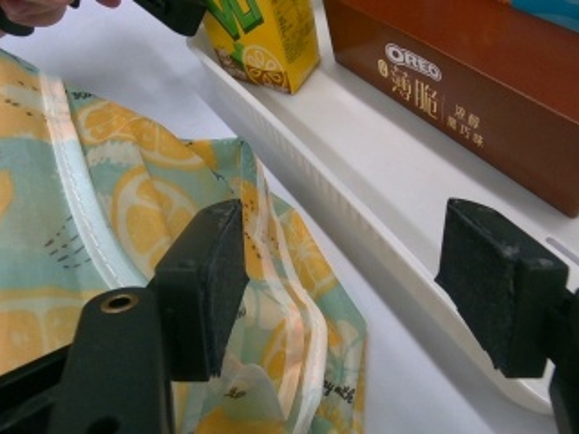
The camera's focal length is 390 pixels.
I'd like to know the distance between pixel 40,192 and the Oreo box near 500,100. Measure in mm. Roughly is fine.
178 mm

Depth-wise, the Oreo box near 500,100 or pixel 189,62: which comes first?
the Oreo box near 500,100

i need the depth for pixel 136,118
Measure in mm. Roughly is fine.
147 mm

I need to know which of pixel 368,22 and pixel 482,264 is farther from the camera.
pixel 368,22

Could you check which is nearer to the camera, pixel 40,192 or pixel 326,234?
pixel 40,192

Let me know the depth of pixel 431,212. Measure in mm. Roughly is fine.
199 mm

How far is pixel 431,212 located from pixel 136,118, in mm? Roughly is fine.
143 mm

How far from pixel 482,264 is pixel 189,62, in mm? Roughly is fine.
308 mm

